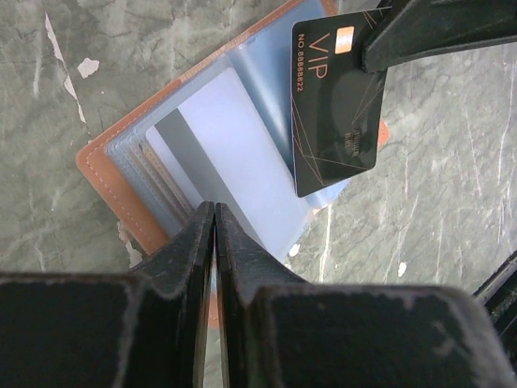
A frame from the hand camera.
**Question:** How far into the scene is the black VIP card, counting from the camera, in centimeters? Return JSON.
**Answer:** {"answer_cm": 17.5}

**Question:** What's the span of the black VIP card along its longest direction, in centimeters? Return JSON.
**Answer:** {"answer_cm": 8.2}

